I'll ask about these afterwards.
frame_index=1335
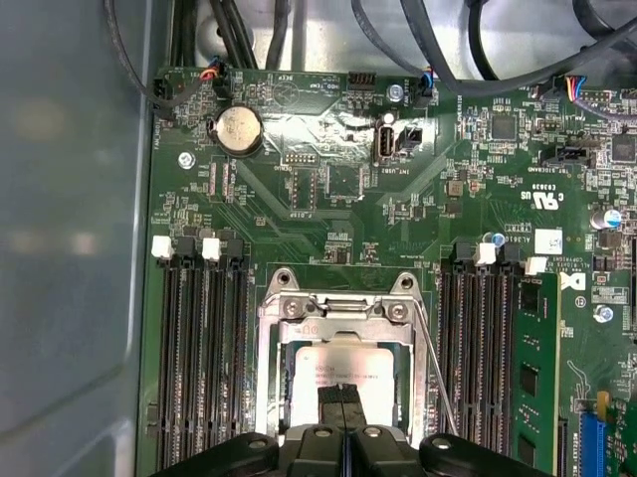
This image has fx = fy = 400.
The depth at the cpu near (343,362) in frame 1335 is 170 millimeters.
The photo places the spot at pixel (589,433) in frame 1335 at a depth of 175 millimeters.
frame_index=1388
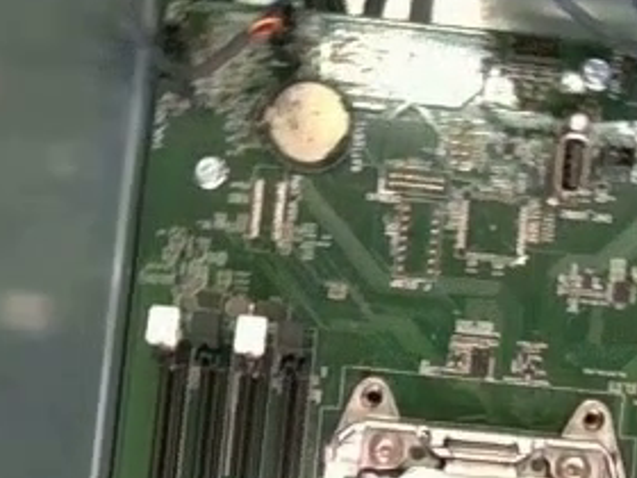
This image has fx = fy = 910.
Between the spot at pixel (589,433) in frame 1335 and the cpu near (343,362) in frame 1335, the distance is 116 millimeters.
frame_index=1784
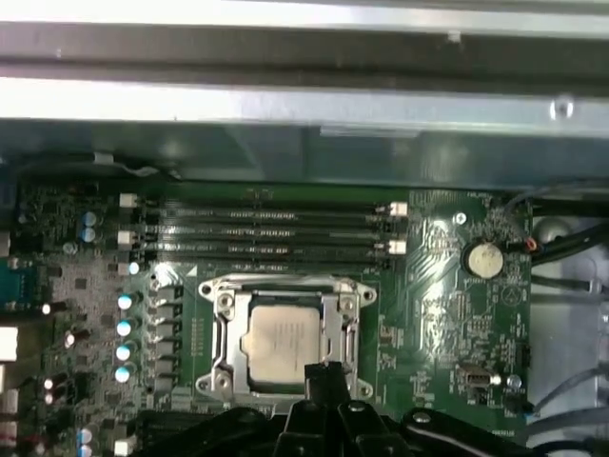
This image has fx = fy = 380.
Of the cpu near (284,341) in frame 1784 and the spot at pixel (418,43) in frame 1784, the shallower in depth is the spot at pixel (418,43) in frame 1784.
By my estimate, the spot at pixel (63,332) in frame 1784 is 220 millimeters from the camera.
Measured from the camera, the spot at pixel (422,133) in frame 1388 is 232 millimeters away.
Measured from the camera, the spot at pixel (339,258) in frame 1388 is 230 millimeters away.
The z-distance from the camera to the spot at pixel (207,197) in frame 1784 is 219 millimeters.
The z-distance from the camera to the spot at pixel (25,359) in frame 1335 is 107 millimeters.
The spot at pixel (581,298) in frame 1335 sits 182 millimeters from the camera.
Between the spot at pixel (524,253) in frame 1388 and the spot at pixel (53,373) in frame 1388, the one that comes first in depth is the spot at pixel (53,373) in frame 1388.
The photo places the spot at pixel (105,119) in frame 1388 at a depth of 215 millimeters.
